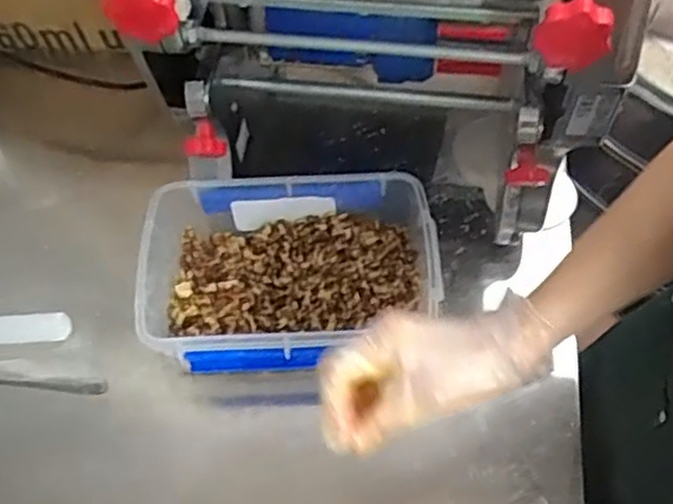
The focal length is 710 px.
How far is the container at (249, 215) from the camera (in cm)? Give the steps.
Edges: (135, 280), (441, 267)
Actual span ≈ 28.1 cm
Apparent span = √((441 - 135)² + (280 - 267)²) = 306 px
Distance from the camera = focal length × actual span / apparent span = 710 × 28.1 / 306 = 65.2 cm
